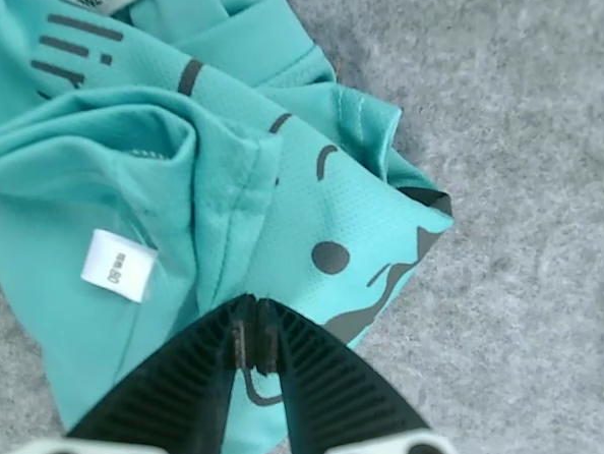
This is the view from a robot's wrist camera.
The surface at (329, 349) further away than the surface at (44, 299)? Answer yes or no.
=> no
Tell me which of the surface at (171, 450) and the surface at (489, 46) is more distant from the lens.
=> the surface at (489, 46)
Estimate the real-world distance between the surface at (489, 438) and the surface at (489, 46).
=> 15.1 centimetres
